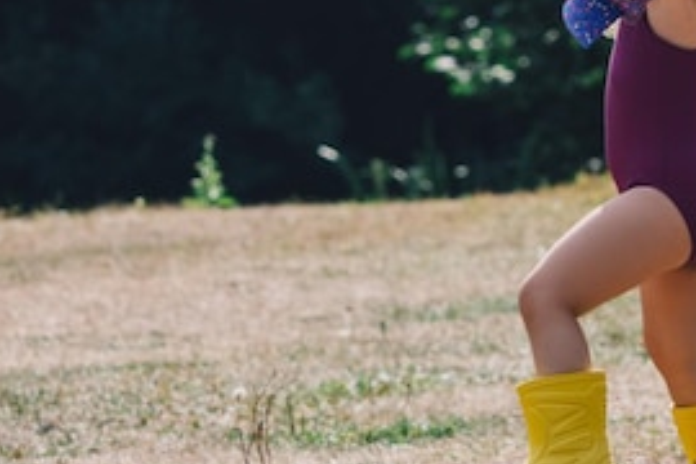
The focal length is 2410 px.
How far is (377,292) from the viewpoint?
1029 cm

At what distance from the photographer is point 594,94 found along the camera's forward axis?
19.4 meters

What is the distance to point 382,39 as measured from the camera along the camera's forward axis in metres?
28.9

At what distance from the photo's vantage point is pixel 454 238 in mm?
11894

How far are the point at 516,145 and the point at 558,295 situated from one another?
2198 cm

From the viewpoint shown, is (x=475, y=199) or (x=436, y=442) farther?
(x=475, y=199)

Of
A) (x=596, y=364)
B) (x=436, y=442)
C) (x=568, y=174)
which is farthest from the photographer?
(x=568, y=174)

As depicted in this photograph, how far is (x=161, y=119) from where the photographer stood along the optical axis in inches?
1011

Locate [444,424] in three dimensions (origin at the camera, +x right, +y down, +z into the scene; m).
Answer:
(0.28, 0.55, 6.99)

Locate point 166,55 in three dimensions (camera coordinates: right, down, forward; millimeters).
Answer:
(-1961, -1906, 26081)

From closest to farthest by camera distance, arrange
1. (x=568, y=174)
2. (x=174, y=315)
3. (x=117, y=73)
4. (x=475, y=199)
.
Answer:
(x=174, y=315), (x=475, y=199), (x=568, y=174), (x=117, y=73)

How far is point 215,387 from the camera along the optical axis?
790 centimetres

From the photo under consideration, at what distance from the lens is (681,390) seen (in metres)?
5.54

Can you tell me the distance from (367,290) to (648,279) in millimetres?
4979

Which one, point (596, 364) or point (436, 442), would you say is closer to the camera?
point (436, 442)

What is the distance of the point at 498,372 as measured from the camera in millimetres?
8025

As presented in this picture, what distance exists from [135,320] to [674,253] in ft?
15.5

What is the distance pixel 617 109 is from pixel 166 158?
67.4 ft

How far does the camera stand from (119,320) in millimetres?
9718

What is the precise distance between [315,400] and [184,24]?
757 inches

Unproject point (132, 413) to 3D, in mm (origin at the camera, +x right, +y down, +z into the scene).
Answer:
(-661, 558, 7493)

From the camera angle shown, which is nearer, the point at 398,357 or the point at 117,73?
the point at 398,357

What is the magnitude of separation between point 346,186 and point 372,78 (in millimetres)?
2729
